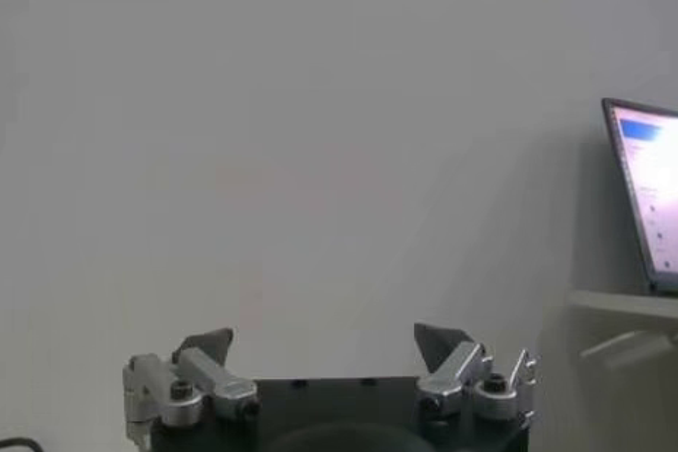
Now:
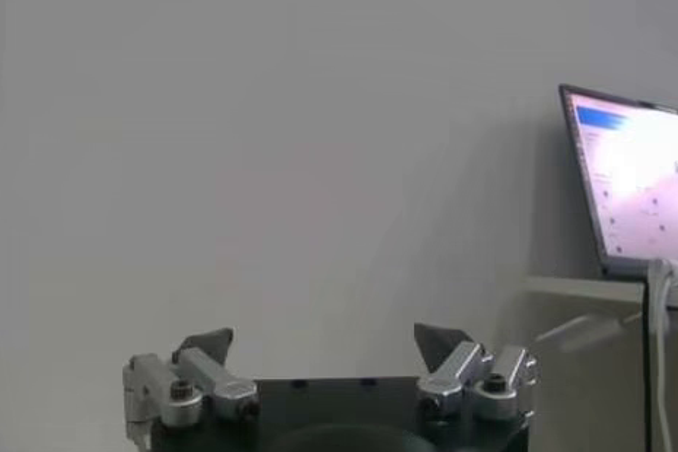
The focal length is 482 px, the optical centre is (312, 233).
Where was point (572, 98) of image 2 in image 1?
[615, 111]
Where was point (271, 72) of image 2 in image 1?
[316, 90]
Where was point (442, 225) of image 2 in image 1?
[484, 239]
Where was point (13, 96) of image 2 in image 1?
[74, 117]
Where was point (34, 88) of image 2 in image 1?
[93, 109]
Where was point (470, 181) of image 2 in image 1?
[511, 195]
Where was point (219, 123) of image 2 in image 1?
[265, 140]
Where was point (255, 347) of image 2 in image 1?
[300, 359]
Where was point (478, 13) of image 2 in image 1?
[519, 29]
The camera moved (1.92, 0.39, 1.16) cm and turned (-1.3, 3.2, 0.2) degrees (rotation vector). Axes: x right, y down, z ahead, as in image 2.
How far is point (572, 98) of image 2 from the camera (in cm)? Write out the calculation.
Same point in image 1: (615, 111)
Lens distortion: small
Corrected for the turn = (615, 111) rotated by (1.3, -3.2, -0.2) degrees = (580, 102)
Shift in x = 580 − 572 = 8 px, too small to triangulate
Estimated depth ≈ 64.8 cm
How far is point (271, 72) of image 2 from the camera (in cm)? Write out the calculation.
Same point in image 1: (316, 90)
Lens distortion: small
Corrected for the turn = (316, 90) rotated by (1.3, -3.2, -0.2) degrees = (288, 78)
Shift in x = 288 − 271 = 17 px
Pixels from centre = 288 − 312 = -24 px
Depth = (focal length × move right − pixels from centre × move ahead) ÷ shift = (482 × 1.92 − (-24) × 1.16) ÷ 17 = (925.44 − (-27.84)) ÷ 17 = 953.28 ÷ 17 = 56.1 cm
